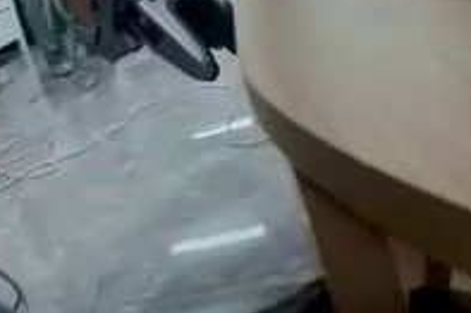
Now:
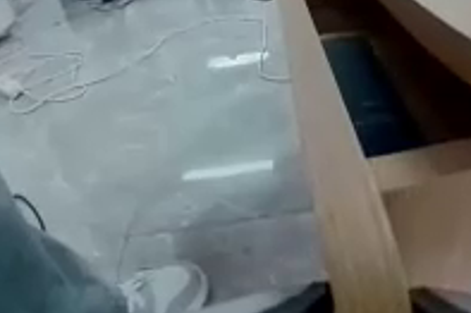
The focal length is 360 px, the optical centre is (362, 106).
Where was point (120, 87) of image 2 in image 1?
[91, 161]
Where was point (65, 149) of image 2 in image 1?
[36, 225]
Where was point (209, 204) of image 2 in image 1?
[174, 275]
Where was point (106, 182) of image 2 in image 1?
[74, 257]
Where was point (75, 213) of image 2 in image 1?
[43, 289]
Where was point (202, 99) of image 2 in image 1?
[169, 169]
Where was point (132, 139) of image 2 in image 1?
[101, 213]
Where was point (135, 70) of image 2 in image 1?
[106, 144]
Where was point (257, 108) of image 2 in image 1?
[223, 175]
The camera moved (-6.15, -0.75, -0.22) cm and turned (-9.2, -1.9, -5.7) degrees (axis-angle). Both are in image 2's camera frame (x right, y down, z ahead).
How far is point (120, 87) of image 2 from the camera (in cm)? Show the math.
Match in image 1: (91, 161)
Lens distortion: too large to triangulate
Estimated depth ≈ 97.6 cm
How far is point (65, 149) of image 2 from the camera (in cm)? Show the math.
Match in image 1: (36, 225)
Lens distortion: too large to triangulate
Estimated depth ≈ 74.7 cm
